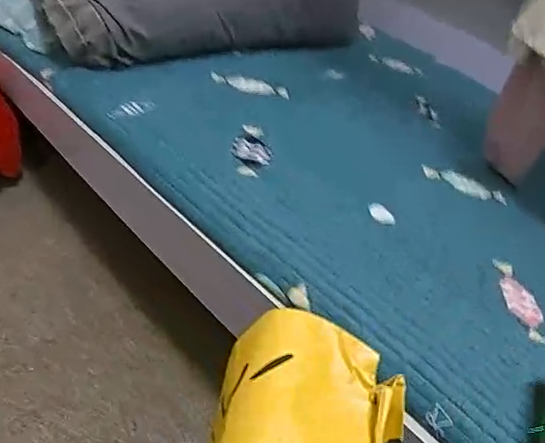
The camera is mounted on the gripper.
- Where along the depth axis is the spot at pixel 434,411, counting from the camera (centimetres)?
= 49.6
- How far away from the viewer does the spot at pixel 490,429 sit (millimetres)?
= 473
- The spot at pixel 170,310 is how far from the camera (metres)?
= 1.071
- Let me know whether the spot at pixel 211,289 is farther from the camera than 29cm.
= Yep.
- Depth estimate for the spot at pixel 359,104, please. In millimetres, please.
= 1102
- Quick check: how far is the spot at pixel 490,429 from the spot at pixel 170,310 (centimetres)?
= 76.8
